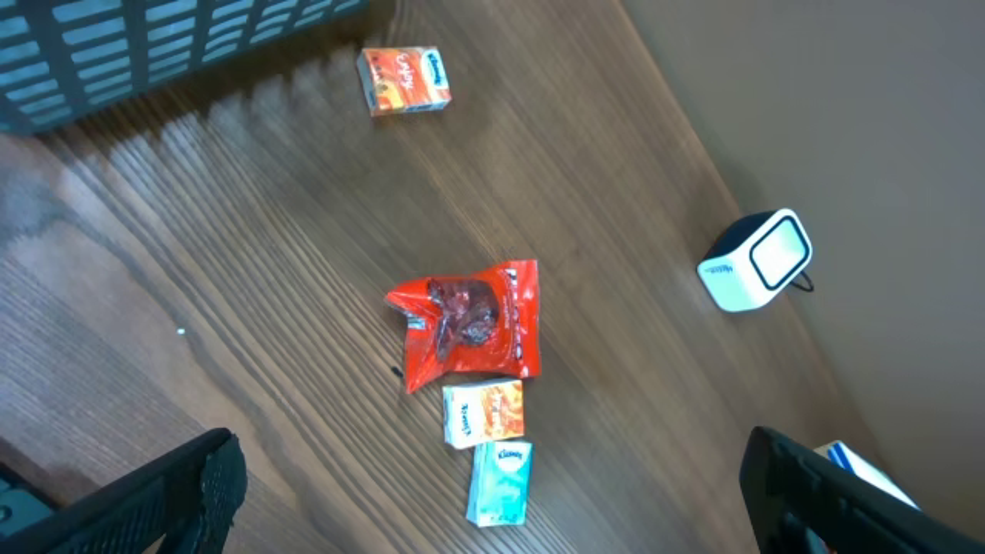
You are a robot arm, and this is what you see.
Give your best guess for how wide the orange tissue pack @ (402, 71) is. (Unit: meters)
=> I'd put it at 0.075 meters.
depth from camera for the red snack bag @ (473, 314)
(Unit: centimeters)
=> Its depth is about 42.6 centimeters.
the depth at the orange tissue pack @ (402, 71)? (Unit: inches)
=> Approximately 17.2 inches.
